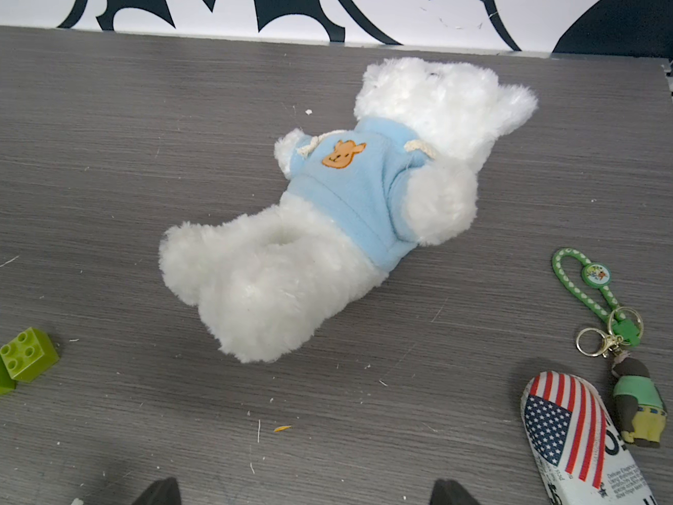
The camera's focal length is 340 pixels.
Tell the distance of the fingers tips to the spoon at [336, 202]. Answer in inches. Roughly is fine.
I don't see a spoon.
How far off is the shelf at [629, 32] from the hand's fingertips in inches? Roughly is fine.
I don't see a shelf.
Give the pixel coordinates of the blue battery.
I can't spot any blue battery.
